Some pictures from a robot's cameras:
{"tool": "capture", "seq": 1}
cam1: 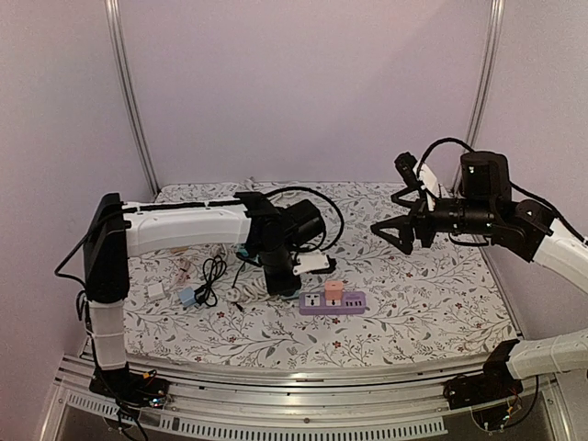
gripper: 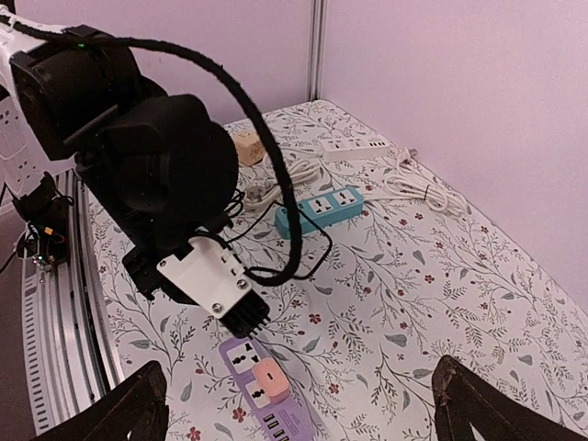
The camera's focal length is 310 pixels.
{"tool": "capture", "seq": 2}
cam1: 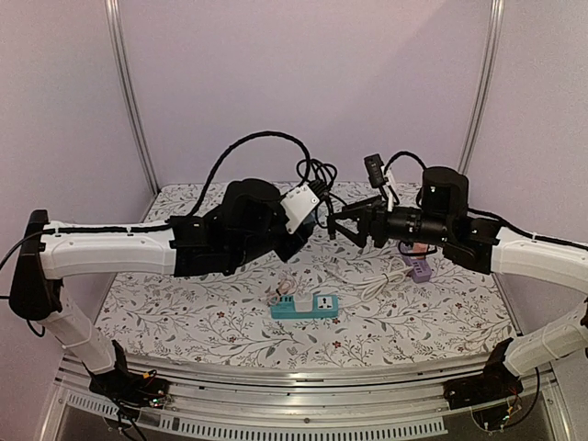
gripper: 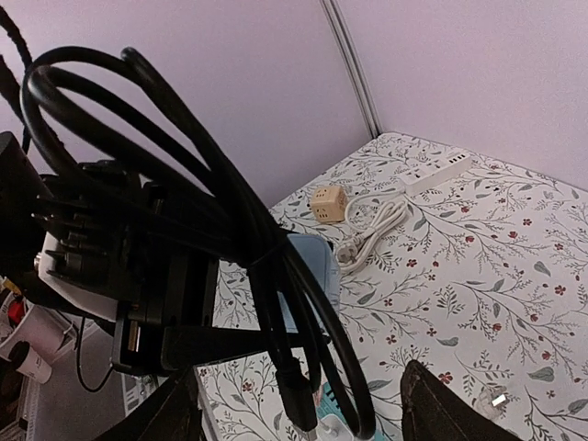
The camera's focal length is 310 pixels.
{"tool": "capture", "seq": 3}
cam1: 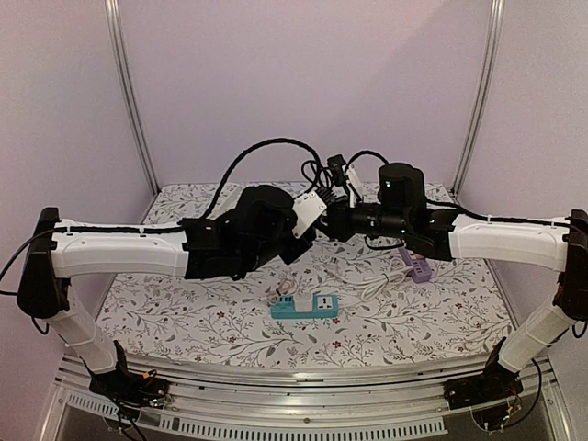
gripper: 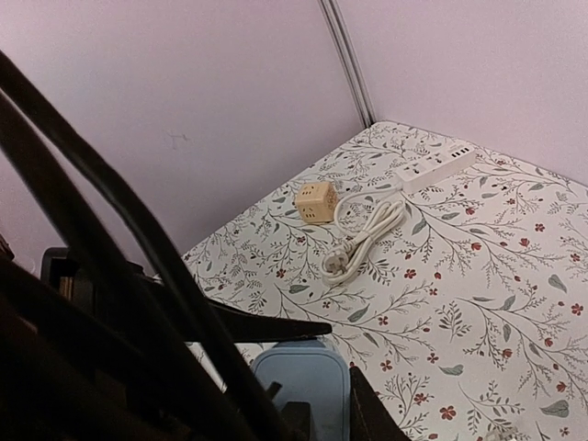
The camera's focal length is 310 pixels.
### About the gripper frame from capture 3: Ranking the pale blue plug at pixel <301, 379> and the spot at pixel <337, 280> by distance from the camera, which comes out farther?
Farther: the spot at pixel <337, 280>

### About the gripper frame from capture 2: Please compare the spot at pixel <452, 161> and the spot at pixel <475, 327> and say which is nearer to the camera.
The spot at pixel <475, 327> is nearer the lens.

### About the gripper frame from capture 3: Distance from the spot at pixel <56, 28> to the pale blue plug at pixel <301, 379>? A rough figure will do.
It comes to 68 cm.

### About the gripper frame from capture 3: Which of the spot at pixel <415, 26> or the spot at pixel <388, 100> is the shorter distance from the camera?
Closer: the spot at pixel <415, 26>

